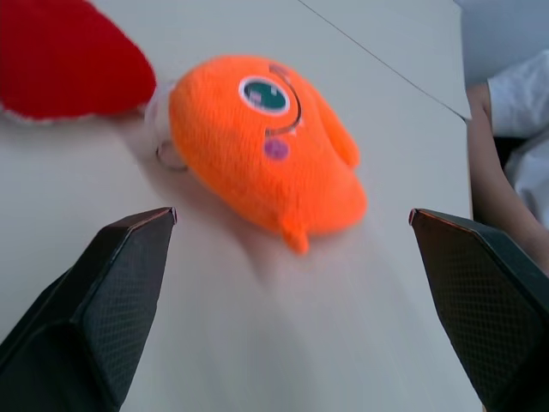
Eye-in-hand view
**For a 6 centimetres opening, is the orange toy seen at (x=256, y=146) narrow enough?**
No.

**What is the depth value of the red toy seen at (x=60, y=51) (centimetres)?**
Looks like 14.1 centimetres.

